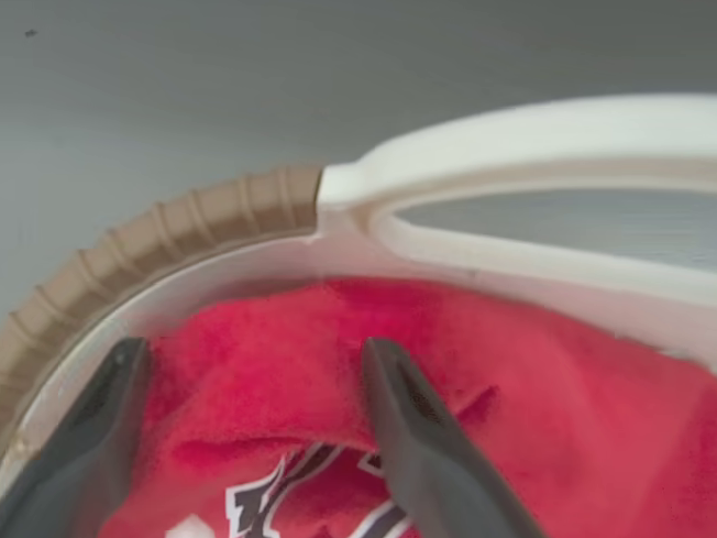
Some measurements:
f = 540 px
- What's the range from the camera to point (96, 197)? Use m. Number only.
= 0.278
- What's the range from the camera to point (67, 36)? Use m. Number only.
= 0.294
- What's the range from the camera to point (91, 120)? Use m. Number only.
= 0.287
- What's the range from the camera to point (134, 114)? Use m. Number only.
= 0.283
